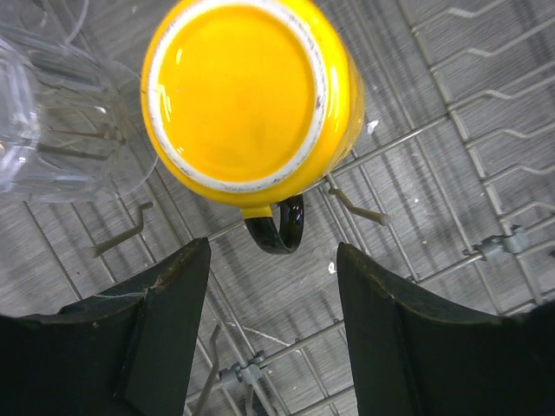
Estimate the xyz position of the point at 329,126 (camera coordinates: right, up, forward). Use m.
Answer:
(0.017, 0.028, 0.114)

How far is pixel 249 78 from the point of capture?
0.12 m

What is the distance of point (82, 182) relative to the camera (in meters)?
0.16

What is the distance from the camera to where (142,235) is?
24.4 cm

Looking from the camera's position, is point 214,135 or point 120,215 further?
point 120,215

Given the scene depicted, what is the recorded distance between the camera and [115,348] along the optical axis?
0.208ft

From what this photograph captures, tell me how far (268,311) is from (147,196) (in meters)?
0.12

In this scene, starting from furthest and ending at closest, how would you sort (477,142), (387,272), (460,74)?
(460,74) > (477,142) > (387,272)

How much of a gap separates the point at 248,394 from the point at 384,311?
0.623 feet

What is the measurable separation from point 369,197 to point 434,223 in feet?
0.17

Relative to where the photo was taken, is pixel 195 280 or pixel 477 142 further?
pixel 477 142

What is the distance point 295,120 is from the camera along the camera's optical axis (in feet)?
0.38

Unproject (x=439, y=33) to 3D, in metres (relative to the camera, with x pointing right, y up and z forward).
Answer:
(0.113, 0.123, 0.235)

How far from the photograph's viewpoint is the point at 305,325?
25.4 cm

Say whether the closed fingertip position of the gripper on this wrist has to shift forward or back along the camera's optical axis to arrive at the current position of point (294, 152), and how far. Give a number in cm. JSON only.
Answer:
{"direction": "back", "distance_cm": 3.1}

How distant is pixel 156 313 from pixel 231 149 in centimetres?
6.4

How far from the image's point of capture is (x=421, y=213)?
247mm

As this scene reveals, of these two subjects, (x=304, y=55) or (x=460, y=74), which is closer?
(x=304, y=55)

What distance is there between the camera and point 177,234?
24.4 cm

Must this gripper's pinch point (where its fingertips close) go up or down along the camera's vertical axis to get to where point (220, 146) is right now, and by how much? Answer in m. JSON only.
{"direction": "up", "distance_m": 0.040}

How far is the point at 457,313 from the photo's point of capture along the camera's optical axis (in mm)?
74

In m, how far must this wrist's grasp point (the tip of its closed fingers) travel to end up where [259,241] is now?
0.01

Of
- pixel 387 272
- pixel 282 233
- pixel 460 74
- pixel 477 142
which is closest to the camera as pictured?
pixel 387 272

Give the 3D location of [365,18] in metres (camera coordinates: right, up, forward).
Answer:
(0.061, 0.132, 0.233)

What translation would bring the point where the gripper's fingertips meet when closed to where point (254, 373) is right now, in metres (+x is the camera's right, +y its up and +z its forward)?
(-0.013, -0.088, 0.065)

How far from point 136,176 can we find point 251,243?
9.1cm

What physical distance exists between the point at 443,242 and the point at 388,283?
17.8 centimetres
